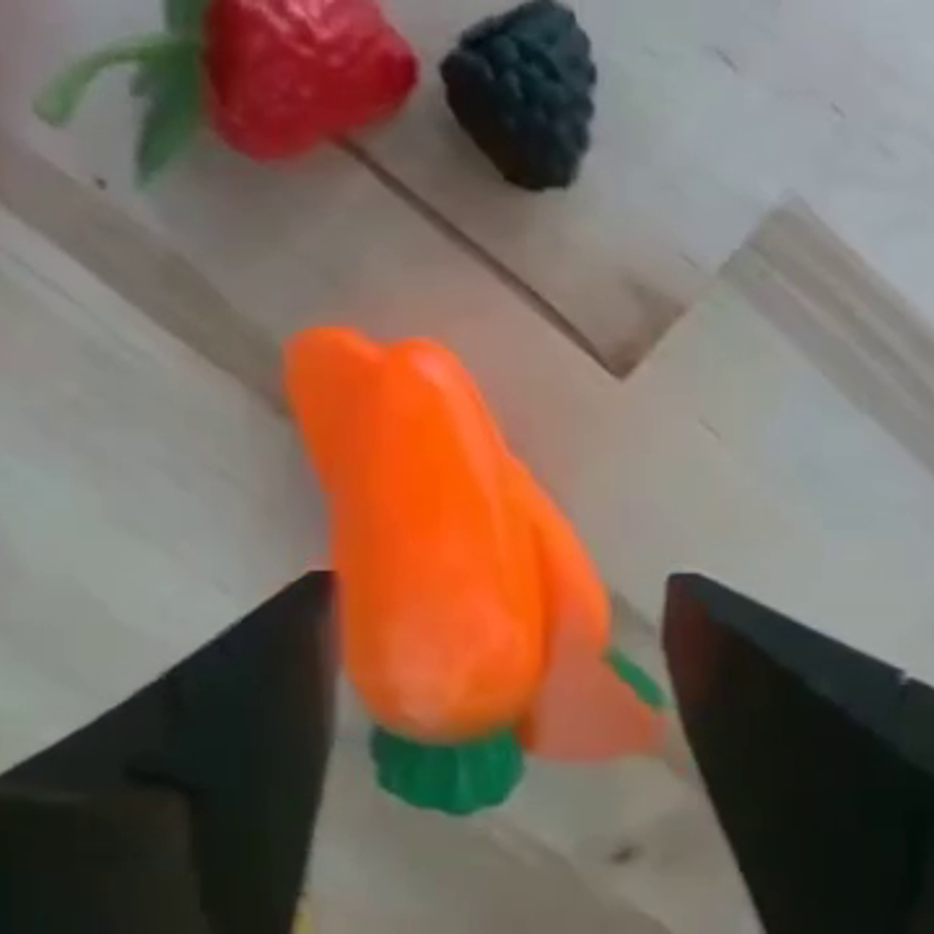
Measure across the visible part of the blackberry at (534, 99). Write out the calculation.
Actual span ≈ 2.1 cm
Edge pixels: (464, 129), (596, 74)
Apparent span = √((596 - 464)² + (129 - 74)²) = 143 px
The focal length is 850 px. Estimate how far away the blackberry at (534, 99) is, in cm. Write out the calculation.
Depth = focal length × actual span / apparent span = 850 × 2.1 / 143 = 12.5 cm
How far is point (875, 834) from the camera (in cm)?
6.6
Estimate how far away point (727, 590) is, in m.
0.10
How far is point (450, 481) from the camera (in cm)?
12.0
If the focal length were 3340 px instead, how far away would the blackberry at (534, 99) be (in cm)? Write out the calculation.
Depth = focal length × actual span / apparent span = 3340 × 2.1 / 143 = 49.0 cm
